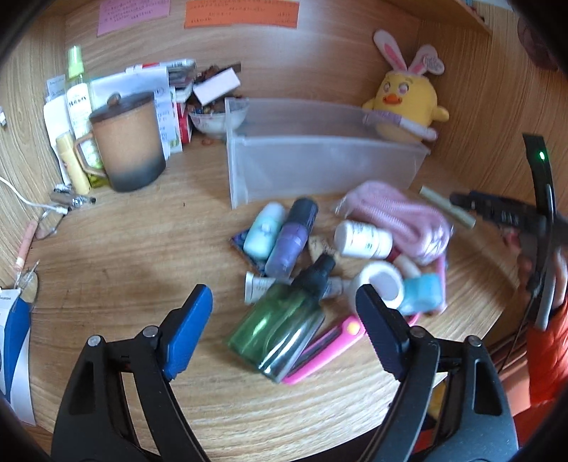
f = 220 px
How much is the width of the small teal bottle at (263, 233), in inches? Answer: About 0.9 in.
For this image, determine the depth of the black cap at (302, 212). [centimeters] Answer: About 19.1 cm.
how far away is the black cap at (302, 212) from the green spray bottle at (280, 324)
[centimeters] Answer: About 10.6 cm.
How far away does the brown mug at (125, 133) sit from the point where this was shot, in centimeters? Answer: About 17.6 cm.
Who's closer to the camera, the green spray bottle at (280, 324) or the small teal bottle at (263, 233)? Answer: The green spray bottle.
